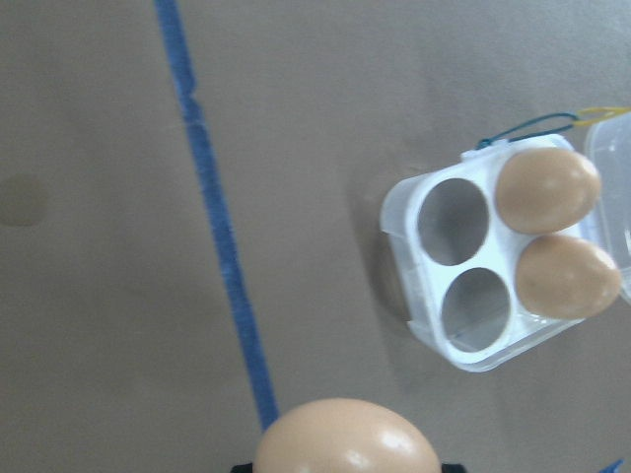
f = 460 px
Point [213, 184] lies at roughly 9 inches from the camera.
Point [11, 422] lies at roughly 8 inches from the camera.
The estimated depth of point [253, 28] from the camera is 9 inches.
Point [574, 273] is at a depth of 9 inches.
